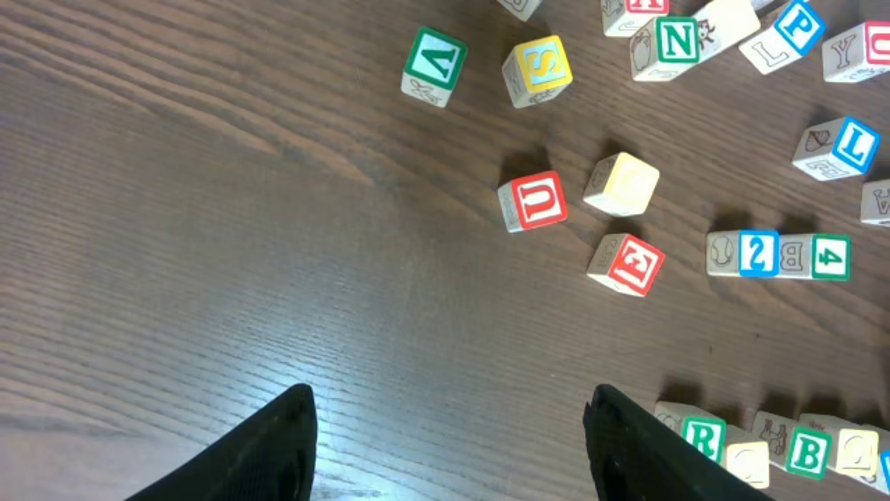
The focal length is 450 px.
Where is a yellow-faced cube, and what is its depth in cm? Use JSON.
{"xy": [536, 64], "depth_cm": 26.8}
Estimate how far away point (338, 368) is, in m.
0.279
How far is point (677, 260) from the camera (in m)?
0.313
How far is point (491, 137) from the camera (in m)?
0.295
